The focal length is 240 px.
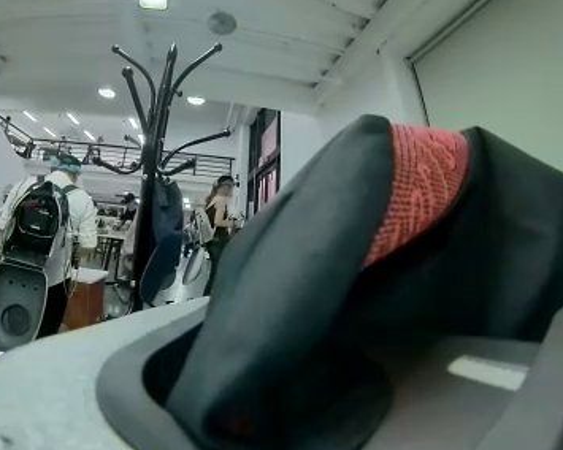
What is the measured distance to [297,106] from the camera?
2.561 m

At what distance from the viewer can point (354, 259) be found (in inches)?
2.61

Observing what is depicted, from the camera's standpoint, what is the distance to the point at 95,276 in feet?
5.270

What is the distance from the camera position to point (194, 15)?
136.8 centimetres

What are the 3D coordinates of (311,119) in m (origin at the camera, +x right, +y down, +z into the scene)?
(0.411, -1.300, 2.831)

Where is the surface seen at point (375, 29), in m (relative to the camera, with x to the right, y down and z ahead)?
(0.829, -1.507, 1.516)

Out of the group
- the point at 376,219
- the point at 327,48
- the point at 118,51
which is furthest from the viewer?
the point at 327,48

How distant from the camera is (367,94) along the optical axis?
187.6 centimetres

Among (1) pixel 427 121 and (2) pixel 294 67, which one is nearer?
(1) pixel 427 121

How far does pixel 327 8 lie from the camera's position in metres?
1.420

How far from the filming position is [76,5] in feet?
3.116

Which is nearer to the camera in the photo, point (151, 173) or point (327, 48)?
point (151, 173)

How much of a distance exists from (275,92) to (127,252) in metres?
2.465

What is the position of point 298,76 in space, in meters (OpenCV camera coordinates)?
(0.244, -1.604, 2.331)

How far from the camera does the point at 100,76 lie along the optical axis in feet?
5.776

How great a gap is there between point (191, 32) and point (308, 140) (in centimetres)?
186.1

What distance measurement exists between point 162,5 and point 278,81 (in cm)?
161.6

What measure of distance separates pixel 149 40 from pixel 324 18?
1.584 m

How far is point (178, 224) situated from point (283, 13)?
1.933 m

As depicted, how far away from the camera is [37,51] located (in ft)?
4.050

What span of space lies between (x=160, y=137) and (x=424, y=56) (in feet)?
6.821

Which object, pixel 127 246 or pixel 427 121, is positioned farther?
pixel 427 121

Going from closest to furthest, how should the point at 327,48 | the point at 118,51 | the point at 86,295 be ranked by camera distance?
the point at 118,51 < the point at 86,295 < the point at 327,48
